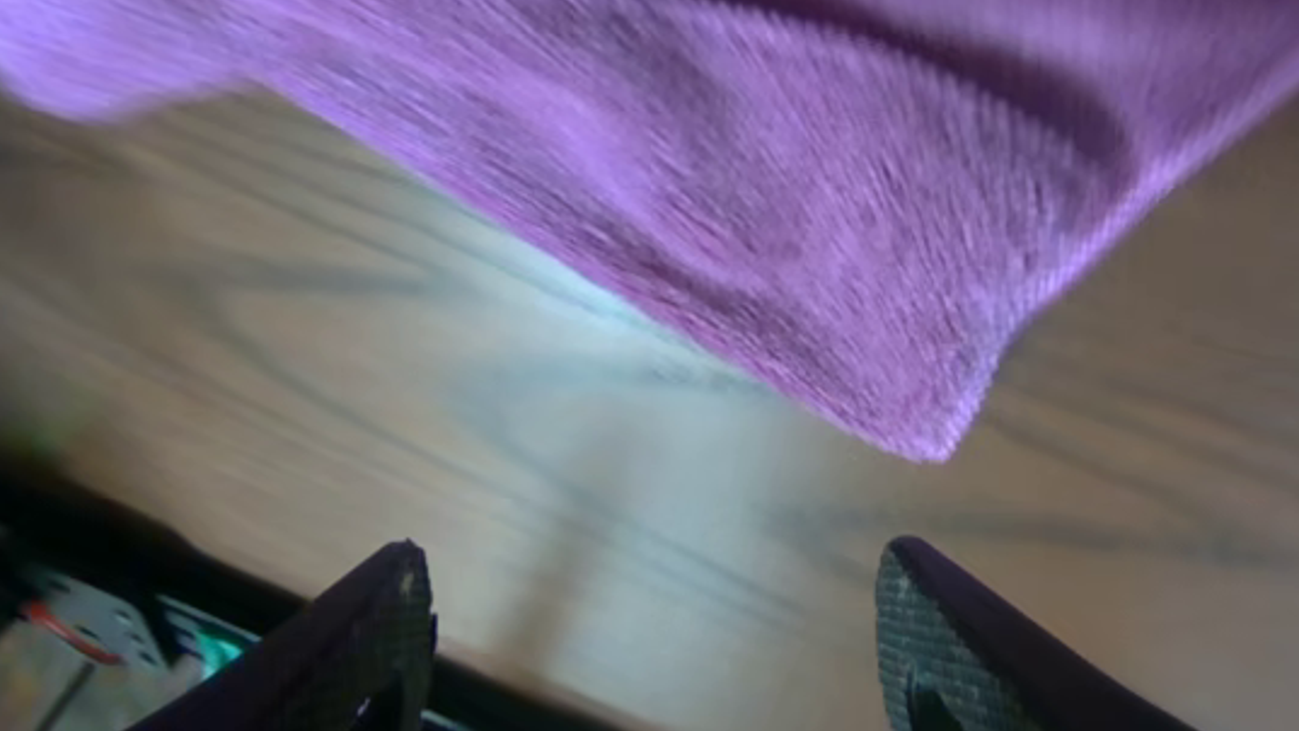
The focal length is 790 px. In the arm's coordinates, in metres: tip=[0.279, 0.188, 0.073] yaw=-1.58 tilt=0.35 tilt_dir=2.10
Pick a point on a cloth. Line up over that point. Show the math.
Cloth: pixel (826, 100)
Going straight down, the gripper lands at: (763, 270)
Error right in the image ≈ 0.009 m
Error up in the image ≈ 0.036 m
Image right, in the arm's axes = (cos(yaw), sin(yaw)) = (cos(-1.58), sin(-1.58)) = (-0.009, -1.000)
Image up, in the arm's axes = (-sin(yaw), cos(yaw)) = (1.000, -0.009)
Move = error right × image right + error up × image up = 0.009 × (-0.009, -1.000) + 0.036 × (1.000, -0.009) = (0.036, -0.009) m
Goal = tip + move = (0.279, 0.188) + (0.036, -0.009) = (0.315, 0.179) m
Length of the move = √(0.036² + (-0.009)²) = 0.037 m
Lined up before moving (within 0.02 m)? 0.037 ≥ 0.02, so no
